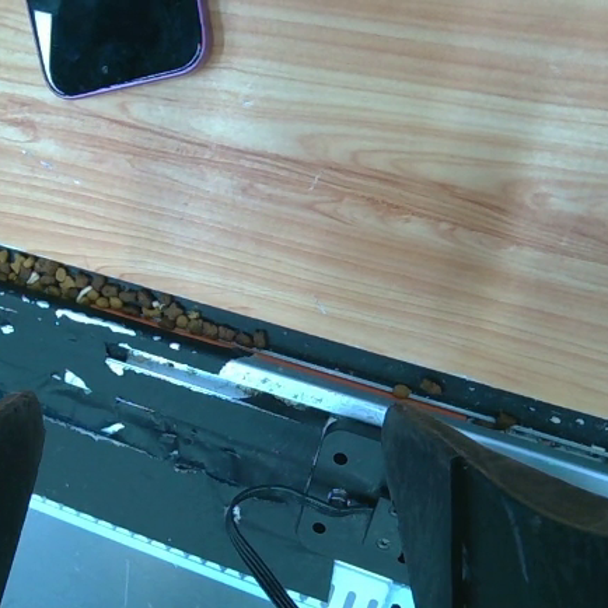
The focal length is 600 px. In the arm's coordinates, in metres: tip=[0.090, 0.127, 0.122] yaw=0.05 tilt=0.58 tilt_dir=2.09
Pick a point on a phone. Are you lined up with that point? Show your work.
Phone: at (114, 42)
Where the gripper would land: (300, 283)
Gap right in the picture ≈ -0.071 m
Gap up in the picture ≈ 0.093 m
Picture right, in the arm's axes = (cos(yaw), sin(yaw)) = (cos(0.05), sin(0.05)) = (0.999, 0.050)
Picture up, in the arm's axes = (-sin(yaw), cos(yaw)) = (-0.050, 0.999)
Move = gap right × picture right + gap up × picture up = -0.071 × (0.999, 0.050) + 0.093 × (-0.050, 0.999) = (-0.076, 0.089) m
Goal = tip + move = (0.090, 0.127) + (-0.076, 0.089) = (0.014, 0.216) m
Length of the move = √((-0.076)² + 0.089²) = 0.117 m
Lined up (within 0.02 m)? 0.117 ≥ 0.02, so no
